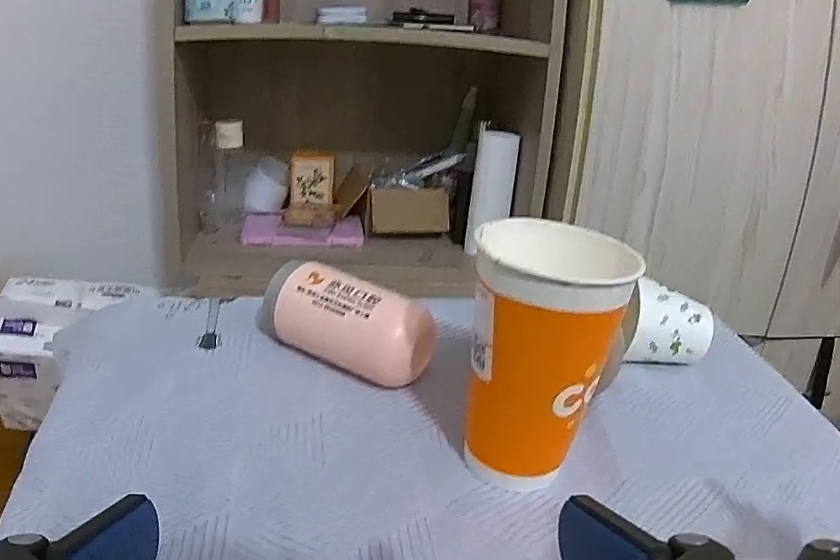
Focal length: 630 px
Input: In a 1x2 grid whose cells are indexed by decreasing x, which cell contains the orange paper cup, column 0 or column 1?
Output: column 0
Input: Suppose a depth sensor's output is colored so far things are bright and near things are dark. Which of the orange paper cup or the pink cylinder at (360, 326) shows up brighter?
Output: the pink cylinder
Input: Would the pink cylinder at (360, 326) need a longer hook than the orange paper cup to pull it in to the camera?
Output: yes
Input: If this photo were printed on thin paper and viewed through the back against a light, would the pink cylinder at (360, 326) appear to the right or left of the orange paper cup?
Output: right
